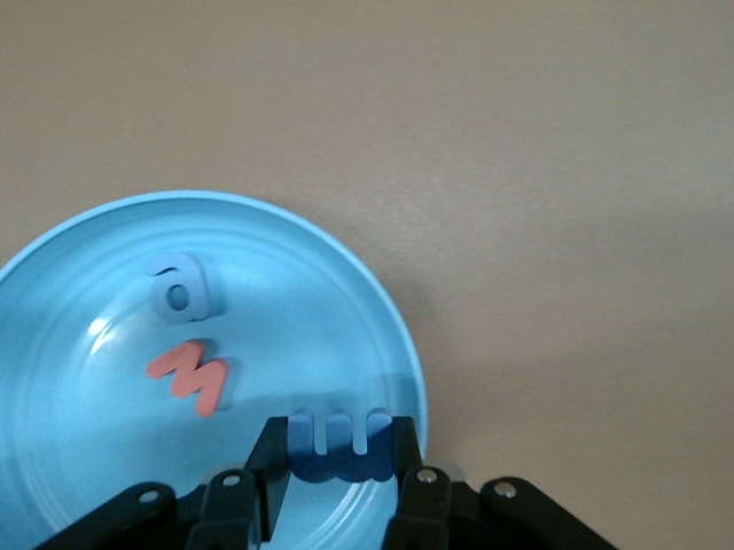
Q: Distance of the blue plate at <69, 458> from the lens? In centimeters, please. Answer in a sentence.
A: From the viewpoint of this photo, the blue plate at <69, 458> is 19.4 cm away.
Q: Depth reading at the spot at pixel <351, 48>? In centimeters, please. Answer in a sentence.
A: The estimated depth of the spot at pixel <351, 48> from the camera is 21.3 cm.
Q: Compute the depth of the spot at pixel <608, 317> in camera coordinates. In centimeters, please. Answer in a sentence.
A: In camera coordinates, the spot at pixel <608, 317> has a depth of 22.5 cm.
